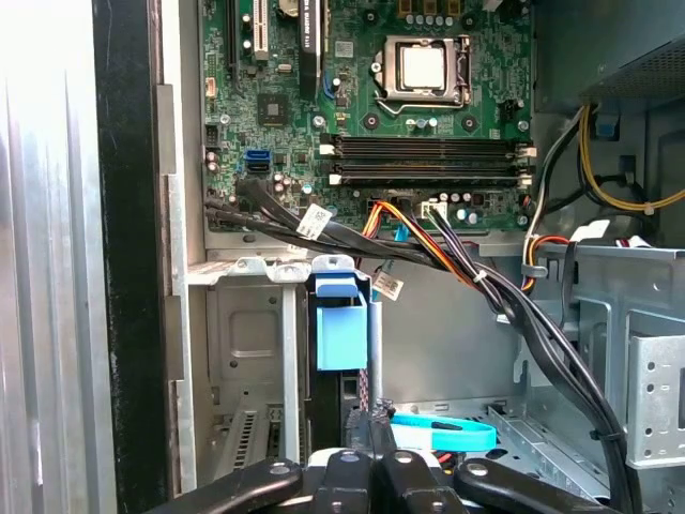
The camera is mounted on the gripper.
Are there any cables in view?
Yes, several cables run through the case.
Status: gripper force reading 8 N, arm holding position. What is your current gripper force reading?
8 N.
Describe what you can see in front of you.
I'm looking into an open metal computer case with a green circuit board at the top and bundles of cables running across the middle and down the right. Below the board are metal bays and bright blue plastic parts. My black gripper is visible at the bottom edge.
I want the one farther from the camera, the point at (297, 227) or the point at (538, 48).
The point at (538, 48)
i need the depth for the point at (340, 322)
0.174 metres
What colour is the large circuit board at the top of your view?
Green.
